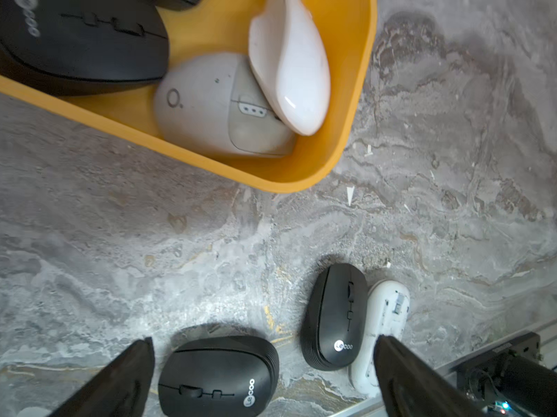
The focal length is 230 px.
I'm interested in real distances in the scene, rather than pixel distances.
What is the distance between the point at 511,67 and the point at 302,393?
18.79 inches

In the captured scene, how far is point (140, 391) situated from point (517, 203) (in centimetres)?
51.0

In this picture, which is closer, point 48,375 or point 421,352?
point 48,375

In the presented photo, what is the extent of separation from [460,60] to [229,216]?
332 mm

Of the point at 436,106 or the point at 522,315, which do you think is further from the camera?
the point at 522,315

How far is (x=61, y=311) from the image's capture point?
5.87 inches

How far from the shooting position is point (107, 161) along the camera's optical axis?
156 millimetres

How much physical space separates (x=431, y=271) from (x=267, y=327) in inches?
8.71

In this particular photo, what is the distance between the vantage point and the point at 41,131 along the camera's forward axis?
0.462 feet

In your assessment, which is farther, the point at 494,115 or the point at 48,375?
the point at 494,115

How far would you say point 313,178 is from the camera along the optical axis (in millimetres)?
149

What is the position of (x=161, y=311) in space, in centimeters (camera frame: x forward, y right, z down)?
(17.6, -9.2, 7.6)

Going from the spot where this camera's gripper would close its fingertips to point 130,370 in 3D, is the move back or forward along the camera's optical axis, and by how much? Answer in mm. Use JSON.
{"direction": "back", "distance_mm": 18}

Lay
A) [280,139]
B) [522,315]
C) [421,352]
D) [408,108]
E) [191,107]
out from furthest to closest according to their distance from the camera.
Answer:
[522,315] → [421,352] → [408,108] → [280,139] → [191,107]

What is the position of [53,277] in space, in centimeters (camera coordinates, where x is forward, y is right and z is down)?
(14.7, -15.2, 4.4)

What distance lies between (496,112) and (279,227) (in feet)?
1.145

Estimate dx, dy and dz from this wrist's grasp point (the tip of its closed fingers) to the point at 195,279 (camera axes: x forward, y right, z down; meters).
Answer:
(0.091, -0.062, 0.002)

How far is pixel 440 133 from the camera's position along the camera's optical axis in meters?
0.296

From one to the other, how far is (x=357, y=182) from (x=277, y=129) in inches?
4.59

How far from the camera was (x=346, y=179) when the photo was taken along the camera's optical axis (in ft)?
0.794

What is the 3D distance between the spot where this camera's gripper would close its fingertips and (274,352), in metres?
0.124

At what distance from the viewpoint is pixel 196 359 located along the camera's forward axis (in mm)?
170

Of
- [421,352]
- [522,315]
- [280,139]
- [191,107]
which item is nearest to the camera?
[191,107]

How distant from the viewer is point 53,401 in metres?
0.149

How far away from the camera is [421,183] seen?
0.943ft

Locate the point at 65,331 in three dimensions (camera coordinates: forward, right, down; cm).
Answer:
(15.1, -14.8, 8.0)

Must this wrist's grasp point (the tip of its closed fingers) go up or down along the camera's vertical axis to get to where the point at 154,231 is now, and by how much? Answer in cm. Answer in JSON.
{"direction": "up", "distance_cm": 3.6}
